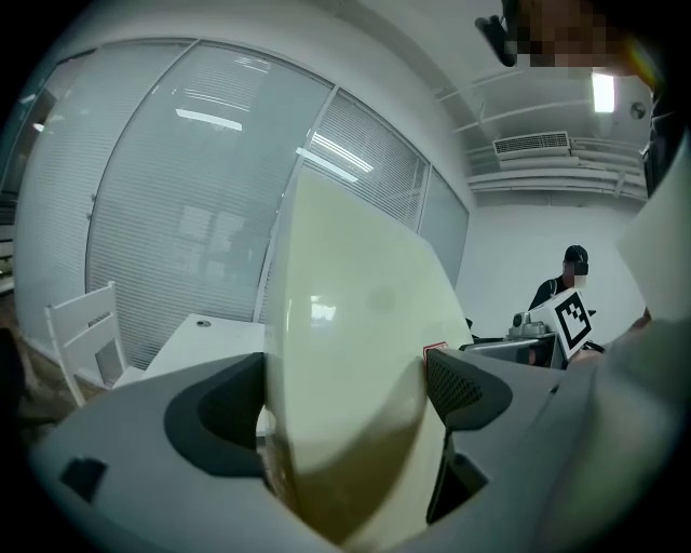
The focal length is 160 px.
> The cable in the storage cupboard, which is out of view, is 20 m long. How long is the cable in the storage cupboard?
The cable is 20 m long.
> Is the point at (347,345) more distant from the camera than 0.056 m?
yes
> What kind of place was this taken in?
It looks like an indoor office-like room with white walls and glass partitions.
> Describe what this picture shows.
A gripper holds a large, glossy, pale yellowish-green object in a room with glass partitions and blinds, while a person in a dark cap is in the background near a device with a black-and-white square marker.
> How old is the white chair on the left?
I can't tell the chair's age from the photo.
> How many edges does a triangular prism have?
Nine edges
